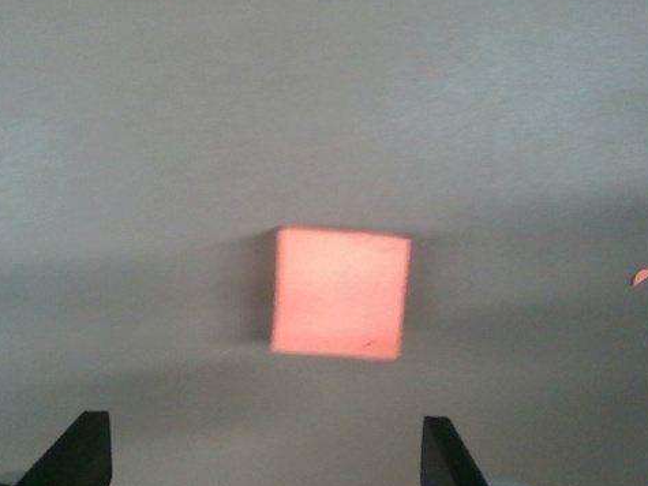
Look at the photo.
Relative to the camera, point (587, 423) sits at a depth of 13.1 inches.
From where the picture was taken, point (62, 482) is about 4.6 inches away.
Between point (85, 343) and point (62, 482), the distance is 8.2 inches.
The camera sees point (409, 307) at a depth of 12.5 inches.
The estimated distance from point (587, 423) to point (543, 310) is 3.1 inches.
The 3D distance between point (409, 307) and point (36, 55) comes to 10.2 inches.
